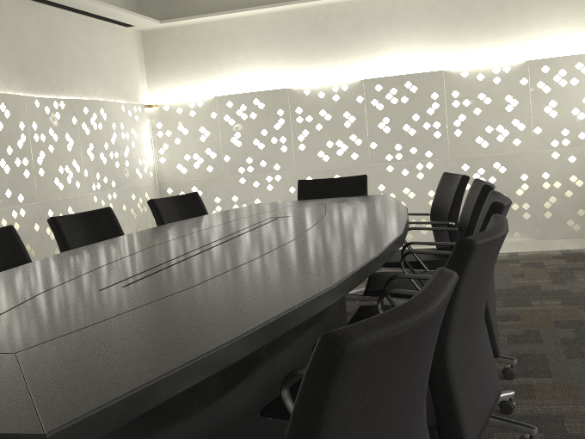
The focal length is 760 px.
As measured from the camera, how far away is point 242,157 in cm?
615

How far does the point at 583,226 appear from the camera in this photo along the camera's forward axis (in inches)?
219

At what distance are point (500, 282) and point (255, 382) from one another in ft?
10.3

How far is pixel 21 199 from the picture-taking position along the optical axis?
15.0 feet

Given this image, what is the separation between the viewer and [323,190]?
4489mm

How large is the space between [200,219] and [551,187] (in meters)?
3.10

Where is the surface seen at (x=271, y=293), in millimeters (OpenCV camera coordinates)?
(-45, 156, 1618)

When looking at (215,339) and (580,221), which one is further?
(580,221)

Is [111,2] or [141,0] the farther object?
[141,0]

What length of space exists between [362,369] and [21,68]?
4.29 metres

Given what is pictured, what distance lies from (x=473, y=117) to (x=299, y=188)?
183cm

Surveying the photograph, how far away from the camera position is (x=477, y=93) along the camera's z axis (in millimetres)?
5661

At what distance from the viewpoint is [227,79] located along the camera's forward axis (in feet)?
20.5

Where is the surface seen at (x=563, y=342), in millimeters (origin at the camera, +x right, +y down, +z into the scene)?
(1185, 536, 3377)

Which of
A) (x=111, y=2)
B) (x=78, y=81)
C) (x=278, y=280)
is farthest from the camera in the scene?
(x=111, y=2)

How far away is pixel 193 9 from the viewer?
624 centimetres

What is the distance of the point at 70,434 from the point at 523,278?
4.28 m

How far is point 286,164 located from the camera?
6.06 m

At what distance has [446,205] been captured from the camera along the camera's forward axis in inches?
147

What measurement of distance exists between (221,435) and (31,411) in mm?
852

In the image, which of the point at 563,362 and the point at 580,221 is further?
the point at 580,221

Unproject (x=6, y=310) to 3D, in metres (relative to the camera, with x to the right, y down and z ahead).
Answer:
(-0.64, 0.20, 1.68)

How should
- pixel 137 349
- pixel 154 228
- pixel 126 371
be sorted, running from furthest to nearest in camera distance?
1. pixel 154 228
2. pixel 137 349
3. pixel 126 371
